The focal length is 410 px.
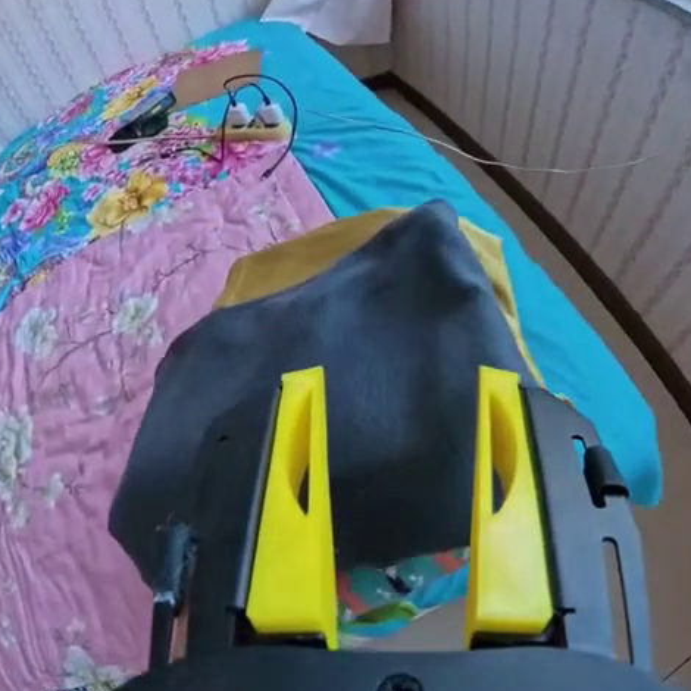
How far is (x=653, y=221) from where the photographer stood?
2.639ft

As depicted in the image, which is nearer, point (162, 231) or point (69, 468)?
point (69, 468)

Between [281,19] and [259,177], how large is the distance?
39.40 inches

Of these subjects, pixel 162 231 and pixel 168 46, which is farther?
pixel 168 46

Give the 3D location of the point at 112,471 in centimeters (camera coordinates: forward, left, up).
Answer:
(51.0, 32.7, -16.6)

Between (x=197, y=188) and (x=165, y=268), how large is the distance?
0.207 m

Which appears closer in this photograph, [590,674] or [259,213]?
[590,674]

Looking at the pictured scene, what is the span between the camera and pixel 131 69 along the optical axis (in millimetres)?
1270

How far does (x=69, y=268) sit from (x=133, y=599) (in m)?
0.640

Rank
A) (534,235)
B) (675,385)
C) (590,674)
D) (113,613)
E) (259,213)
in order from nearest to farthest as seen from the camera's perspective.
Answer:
(590,674) → (113,613) → (259,213) → (675,385) → (534,235)

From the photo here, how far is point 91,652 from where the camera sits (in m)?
0.399

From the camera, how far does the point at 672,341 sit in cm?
88.0

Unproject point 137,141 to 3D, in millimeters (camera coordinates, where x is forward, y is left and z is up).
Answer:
(941, 549, 525)

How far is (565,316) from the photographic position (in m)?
0.487

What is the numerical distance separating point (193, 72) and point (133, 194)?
23.09 inches

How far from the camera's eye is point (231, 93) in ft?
3.188

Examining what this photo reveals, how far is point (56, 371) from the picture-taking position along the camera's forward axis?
2.024 feet

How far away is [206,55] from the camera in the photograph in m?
1.165

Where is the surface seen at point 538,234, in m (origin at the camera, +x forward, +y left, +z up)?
(1.234, -0.626, 0.375)

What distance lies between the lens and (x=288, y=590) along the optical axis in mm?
62

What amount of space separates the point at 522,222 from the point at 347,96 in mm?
733

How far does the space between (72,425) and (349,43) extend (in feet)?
5.418

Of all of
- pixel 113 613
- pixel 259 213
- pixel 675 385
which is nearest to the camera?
pixel 113 613
